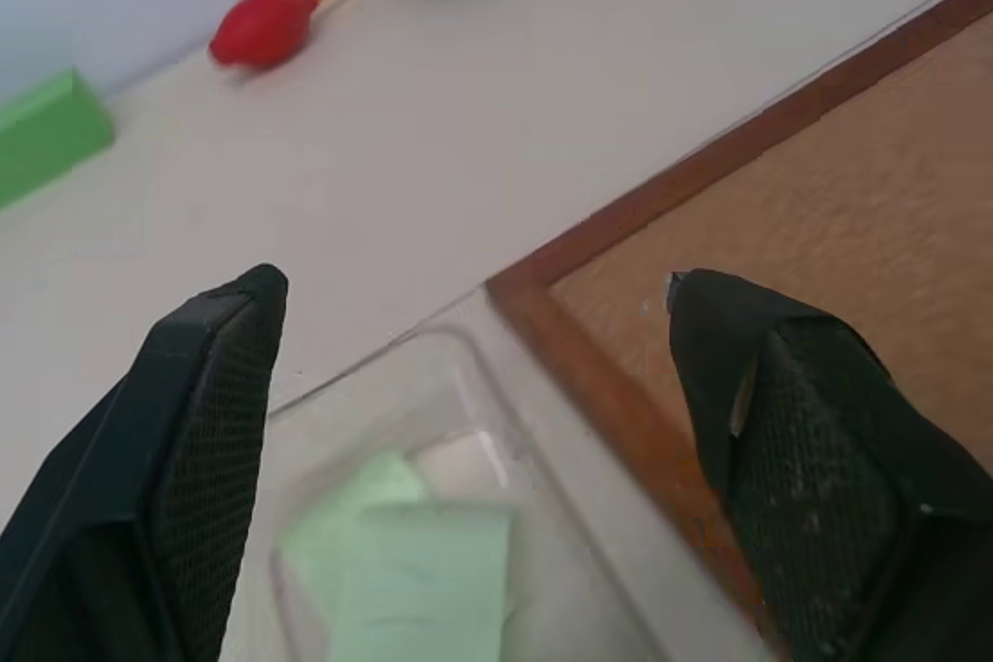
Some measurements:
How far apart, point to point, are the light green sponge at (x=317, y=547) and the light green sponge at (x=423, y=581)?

Around 39 millimeters

